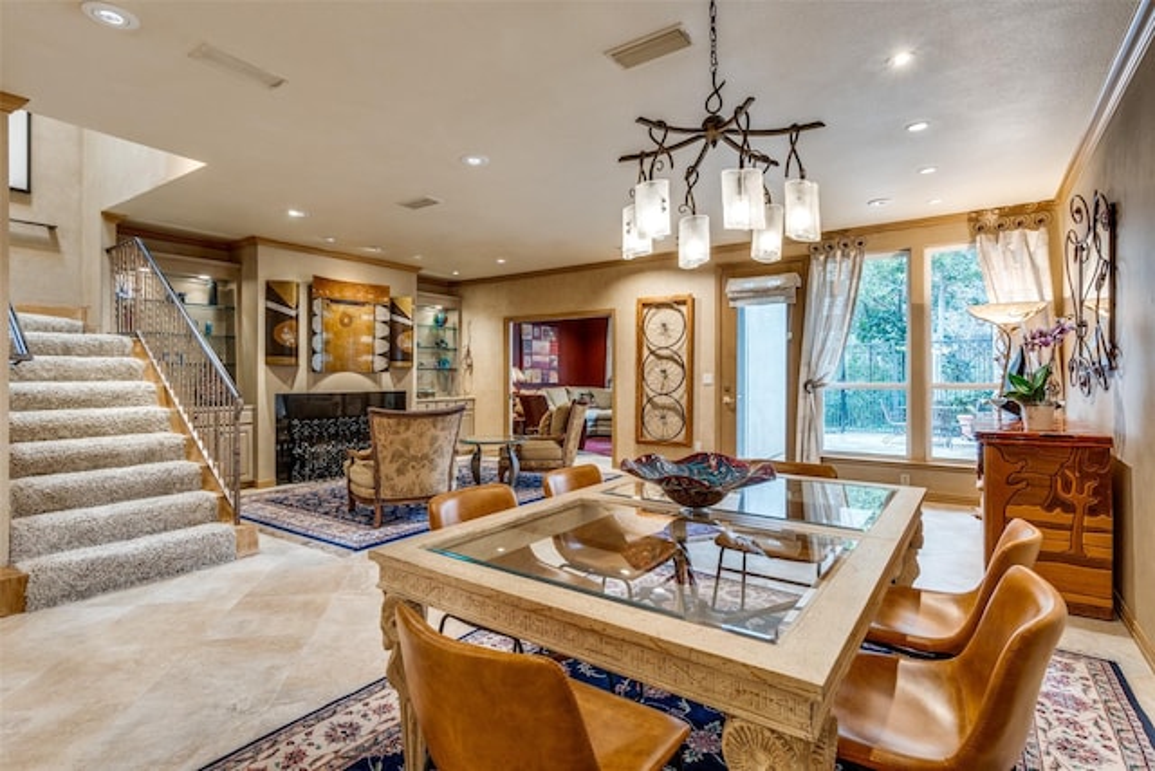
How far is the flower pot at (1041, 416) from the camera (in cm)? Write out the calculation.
Edges: (1021, 417), (1062, 417)
Real size ~ 22.8 cm
Size in the image = 1062 - 1021 = 41 px
Focal length ~ 580 px
Depth = focal length * real size / size in the image = 580 * 22.8 / 41 = 322.5 cm
